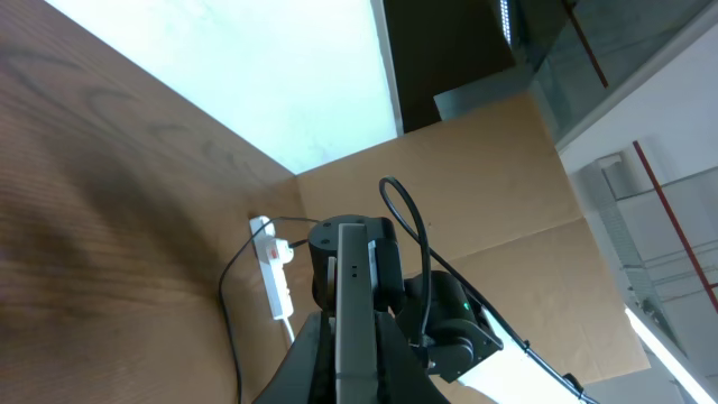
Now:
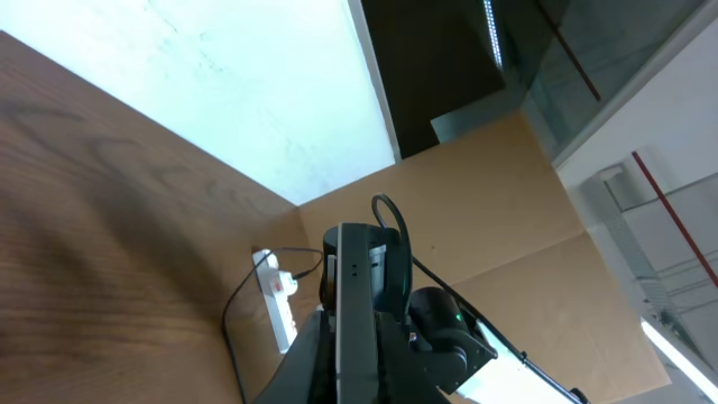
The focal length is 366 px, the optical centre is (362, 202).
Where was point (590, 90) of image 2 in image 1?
[598, 75]
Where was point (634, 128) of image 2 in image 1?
[638, 117]
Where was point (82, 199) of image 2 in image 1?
[76, 151]
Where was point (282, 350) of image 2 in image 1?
[275, 317]
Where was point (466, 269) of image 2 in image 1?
[461, 248]
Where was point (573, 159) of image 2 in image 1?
[574, 145]
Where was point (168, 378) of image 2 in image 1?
[162, 338]
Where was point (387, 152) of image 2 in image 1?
[390, 125]
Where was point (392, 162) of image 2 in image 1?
[394, 135]
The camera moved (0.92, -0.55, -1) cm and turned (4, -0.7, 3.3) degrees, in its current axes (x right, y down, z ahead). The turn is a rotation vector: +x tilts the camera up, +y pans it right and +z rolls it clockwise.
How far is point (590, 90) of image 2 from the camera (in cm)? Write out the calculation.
Match in image 1: (598, 75)
Lens distortion: small
Corrected for the turn = (598, 75) rotated by (-4, 0.7, -3.3) degrees = (592, 89)
Shift in x = 592 - 590 = 2 px, too small to triangulate
Depth ≈ 230.4 cm
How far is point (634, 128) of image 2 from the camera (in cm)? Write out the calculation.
Match in image 1: (638, 117)
Lens distortion: small
Corrected for the turn = (638, 117) rotated by (-4, 0.7, -3.3) degrees = (636, 127)
Shift in x = 636 - 634 = 2 px, too small to triangulate
Depth ≈ 198.7 cm
